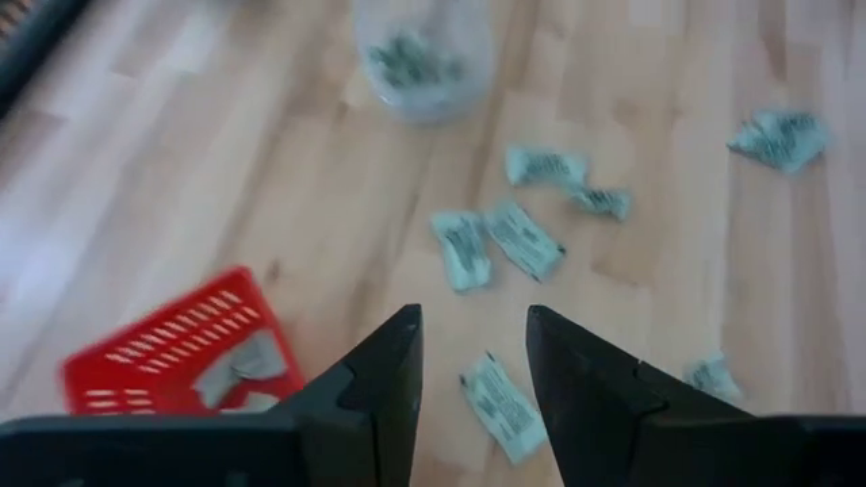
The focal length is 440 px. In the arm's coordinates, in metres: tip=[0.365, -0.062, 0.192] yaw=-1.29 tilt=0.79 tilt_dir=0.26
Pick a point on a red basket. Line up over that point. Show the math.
Red basket: pixel (171, 359)
Going straight down, the gripper lands at: (447, 404)
Offset right in the image ≈ -0.177 m
Offset up in the image ≈ 0.026 m
Image right, in the arm's axes = (cos(yaw), sin(yaw)) = (cos(-1.29), sin(-1.29)) = (0.277, -0.961)
Image up, in the arm's axes = (-sin(yaw), cos(yaw)) = (0.961, 0.277)
Move = offset right · image right + offset up · image up = -0.177 · (0.277, -0.961) + 0.026 · (0.961, 0.277) = (-0.024, 0.177) m
Target = tip + move = (0.365, -0.062) + (-0.024, 0.177) = (0.341, 0.115) m
Length of the move = √((-0.024)² + 0.177²) = 0.179 m
Lined up to begin with (within 0.02 m)? 0.179 ≥ 0.02, so no
